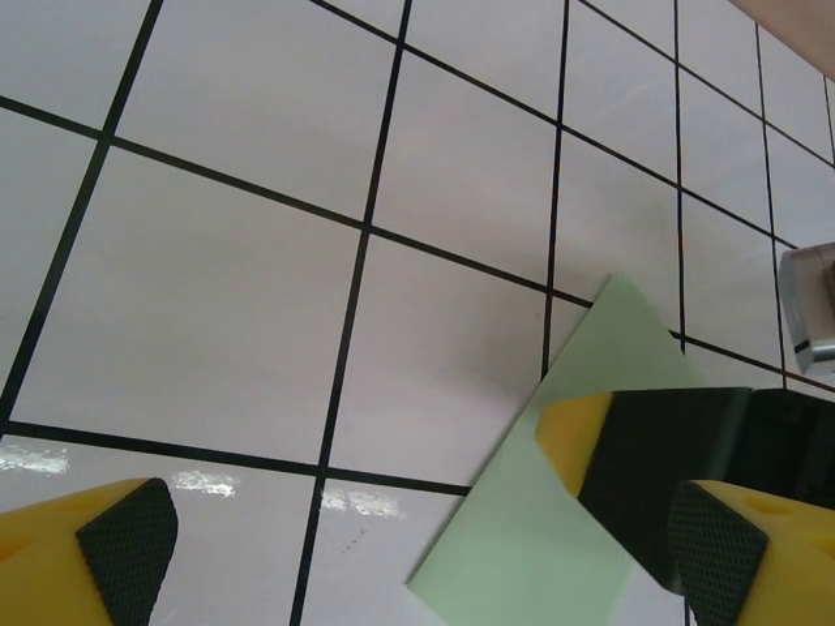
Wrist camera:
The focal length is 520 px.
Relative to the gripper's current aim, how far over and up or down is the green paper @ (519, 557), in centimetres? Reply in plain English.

Getting the TCP in line with the green paper @ (519, 557) takes 4.3 cm to the right and 11.8 cm down.

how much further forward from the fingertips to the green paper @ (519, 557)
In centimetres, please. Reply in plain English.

Depth-wise, along the approach, the green paper @ (519, 557) lies in front of the fingers by 8.2 cm.

